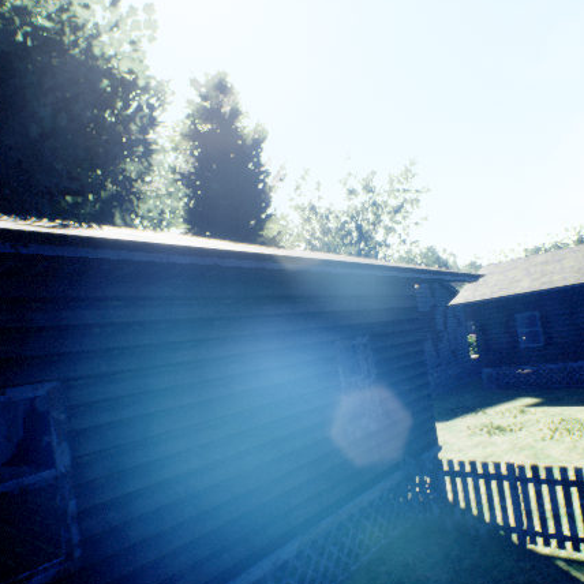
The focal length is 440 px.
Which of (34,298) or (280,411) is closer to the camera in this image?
(34,298)

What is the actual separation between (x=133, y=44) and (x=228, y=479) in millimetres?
15559

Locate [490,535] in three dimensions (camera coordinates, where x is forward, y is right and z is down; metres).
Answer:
(6.72, 3.29, 4.05)

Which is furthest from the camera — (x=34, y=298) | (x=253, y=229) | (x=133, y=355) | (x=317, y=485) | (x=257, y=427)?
(x=253, y=229)

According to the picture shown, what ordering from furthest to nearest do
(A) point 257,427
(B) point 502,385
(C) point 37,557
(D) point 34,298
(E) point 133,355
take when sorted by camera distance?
1. (B) point 502,385
2. (C) point 37,557
3. (A) point 257,427
4. (E) point 133,355
5. (D) point 34,298

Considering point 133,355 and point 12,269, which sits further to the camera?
point 133,355

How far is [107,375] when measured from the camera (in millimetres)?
4272

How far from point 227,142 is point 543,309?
51.5ft

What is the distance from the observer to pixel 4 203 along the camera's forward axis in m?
17.6

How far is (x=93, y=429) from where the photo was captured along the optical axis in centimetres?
409

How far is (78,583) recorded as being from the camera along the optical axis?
3.74 metres

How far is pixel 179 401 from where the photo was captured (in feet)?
15.6

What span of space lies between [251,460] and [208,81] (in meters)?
18.1

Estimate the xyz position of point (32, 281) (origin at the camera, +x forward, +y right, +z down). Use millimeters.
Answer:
(3993, -2221, -66)

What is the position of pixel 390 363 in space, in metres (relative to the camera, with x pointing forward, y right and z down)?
(8.03, 1.89, 1.38)

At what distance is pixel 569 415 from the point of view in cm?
1349

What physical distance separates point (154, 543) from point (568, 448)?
1047 cm

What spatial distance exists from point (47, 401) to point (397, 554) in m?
10.8

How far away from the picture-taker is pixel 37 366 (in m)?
3.88

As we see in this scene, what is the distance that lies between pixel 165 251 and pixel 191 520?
2925mm

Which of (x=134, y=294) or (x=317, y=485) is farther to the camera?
(x=317, y=485)

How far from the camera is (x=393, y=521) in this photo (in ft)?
25.8

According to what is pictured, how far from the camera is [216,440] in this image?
16.3 feet
